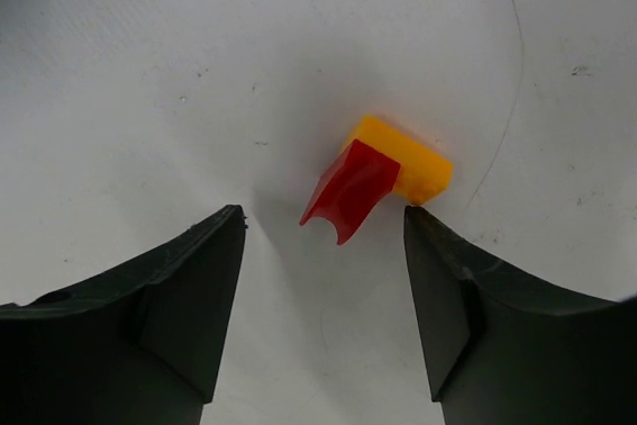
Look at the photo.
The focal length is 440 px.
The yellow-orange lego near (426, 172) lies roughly 39 mm from the fingertips.
